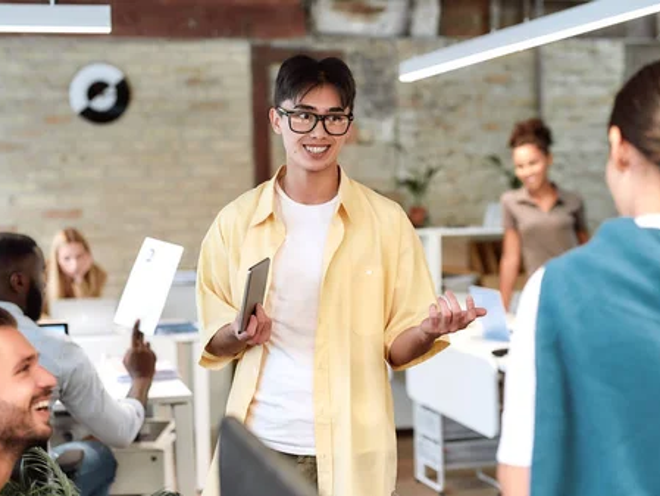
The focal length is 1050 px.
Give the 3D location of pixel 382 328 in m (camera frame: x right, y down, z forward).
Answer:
(0.11, 0.17, 2.18)

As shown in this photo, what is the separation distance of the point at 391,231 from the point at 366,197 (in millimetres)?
91

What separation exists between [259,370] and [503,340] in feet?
8.39

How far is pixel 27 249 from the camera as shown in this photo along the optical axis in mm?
2899

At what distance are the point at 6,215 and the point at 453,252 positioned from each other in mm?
2988

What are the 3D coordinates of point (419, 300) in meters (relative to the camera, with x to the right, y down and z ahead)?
(0.19, 0.11, 2.18)

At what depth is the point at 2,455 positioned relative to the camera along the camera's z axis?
5.84ft

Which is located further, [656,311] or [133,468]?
[133,468]

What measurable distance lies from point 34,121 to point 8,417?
5604mm

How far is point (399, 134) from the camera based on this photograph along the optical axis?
7687 mm

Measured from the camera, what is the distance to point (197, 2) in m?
6.98

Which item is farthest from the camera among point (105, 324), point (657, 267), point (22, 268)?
point (105, 324)

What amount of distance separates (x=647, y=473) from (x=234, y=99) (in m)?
6.35

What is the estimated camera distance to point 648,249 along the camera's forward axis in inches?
48.9

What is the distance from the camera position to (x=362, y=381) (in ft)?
7.10

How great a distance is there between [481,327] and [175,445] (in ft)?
5.18

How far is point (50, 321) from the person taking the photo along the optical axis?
13.2 feet

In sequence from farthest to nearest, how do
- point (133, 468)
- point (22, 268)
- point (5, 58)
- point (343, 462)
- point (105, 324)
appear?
point (5, 58) → point (105, 324) → point (133, 468) → point (22, 268) → point (343, 462)

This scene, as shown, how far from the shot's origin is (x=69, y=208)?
7.15 meters

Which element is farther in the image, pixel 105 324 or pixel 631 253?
pixel 105 324

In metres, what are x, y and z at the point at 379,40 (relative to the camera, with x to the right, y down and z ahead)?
(0.36, -1.49, 7.55)

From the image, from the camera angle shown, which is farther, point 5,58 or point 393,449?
point 5,58

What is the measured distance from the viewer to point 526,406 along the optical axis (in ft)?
4.27
